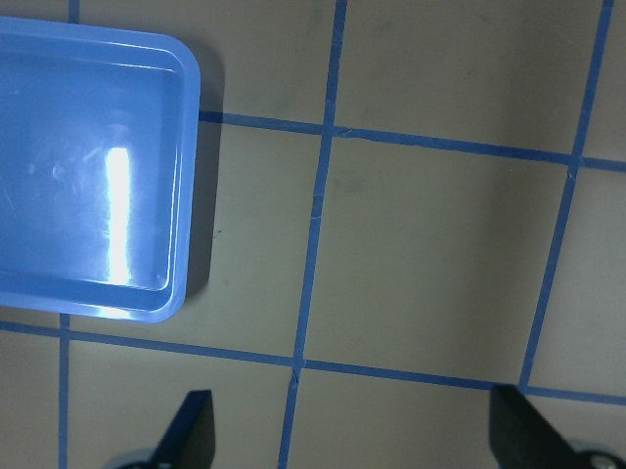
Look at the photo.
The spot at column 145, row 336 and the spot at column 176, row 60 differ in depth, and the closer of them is the spot at column 176, row 60.
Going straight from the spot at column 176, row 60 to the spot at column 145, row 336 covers 27.9cm.
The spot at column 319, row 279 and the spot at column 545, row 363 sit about 25.4cm from each other.
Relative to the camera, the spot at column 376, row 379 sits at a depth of 48.0cm.
